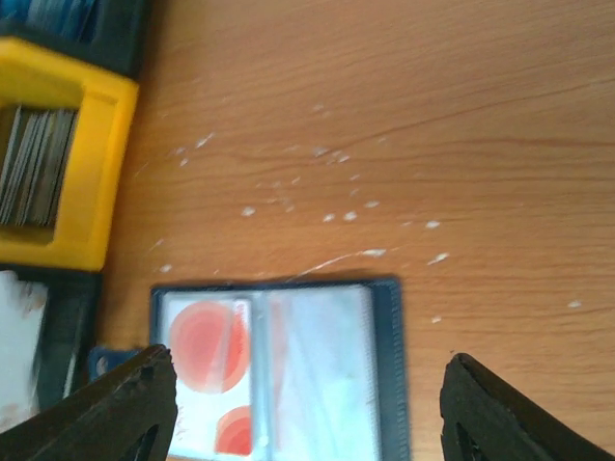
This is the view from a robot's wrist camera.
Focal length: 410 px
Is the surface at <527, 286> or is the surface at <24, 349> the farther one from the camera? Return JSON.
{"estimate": "surface at <24, 349>"}
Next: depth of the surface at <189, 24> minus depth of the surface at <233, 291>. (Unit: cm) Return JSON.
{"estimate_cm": 4.1}
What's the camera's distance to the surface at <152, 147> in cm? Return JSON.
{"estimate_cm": 27.9}
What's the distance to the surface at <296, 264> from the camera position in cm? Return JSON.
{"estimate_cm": 23.8}
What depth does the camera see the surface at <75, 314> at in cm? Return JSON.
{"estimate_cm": 24.1}
